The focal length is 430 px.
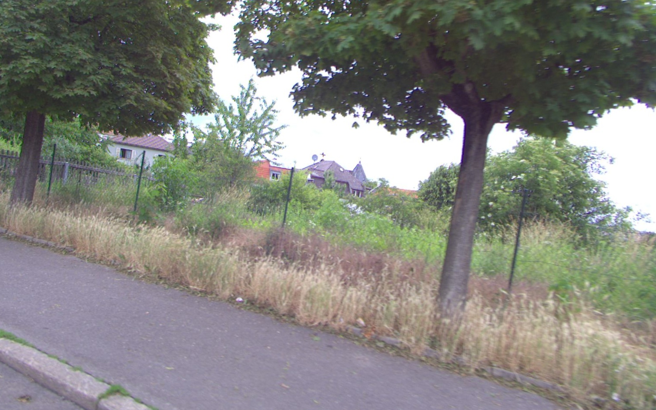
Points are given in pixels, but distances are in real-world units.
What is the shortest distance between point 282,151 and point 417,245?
11.3m

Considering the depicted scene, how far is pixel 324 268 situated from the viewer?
5246 millimetres

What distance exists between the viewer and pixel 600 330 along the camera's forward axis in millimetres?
4291

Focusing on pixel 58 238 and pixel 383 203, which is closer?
pixel 58 238

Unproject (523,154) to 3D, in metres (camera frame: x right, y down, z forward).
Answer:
(6.04, -1.52, 13.77)

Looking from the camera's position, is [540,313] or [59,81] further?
[59,81]

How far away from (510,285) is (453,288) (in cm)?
130

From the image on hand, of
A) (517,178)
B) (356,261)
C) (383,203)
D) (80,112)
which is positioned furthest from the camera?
(383,203)

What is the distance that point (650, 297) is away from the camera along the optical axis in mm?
5283

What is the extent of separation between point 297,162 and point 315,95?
16046 millimetres

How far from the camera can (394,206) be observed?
20.9 m

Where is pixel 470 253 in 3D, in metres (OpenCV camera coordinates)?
(1.41, 0.46, 4.39)

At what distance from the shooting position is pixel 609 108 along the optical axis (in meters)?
3.66

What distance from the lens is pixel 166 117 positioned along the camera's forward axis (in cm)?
764

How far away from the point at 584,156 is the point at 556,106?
13.0 m

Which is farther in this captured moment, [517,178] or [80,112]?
[517,178]

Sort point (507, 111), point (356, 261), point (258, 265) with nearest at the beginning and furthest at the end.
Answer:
1. point (507, 111)
2. point (258, 265)
3. point (356, 261)

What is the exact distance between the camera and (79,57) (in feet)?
19.4

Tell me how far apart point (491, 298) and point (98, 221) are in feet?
22.0

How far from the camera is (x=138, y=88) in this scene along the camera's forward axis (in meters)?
6.71

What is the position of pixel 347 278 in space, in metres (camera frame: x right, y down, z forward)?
(0.25, 0.91, 5.50)

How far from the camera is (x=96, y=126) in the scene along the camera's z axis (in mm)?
7539

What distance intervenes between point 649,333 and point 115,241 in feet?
22.1
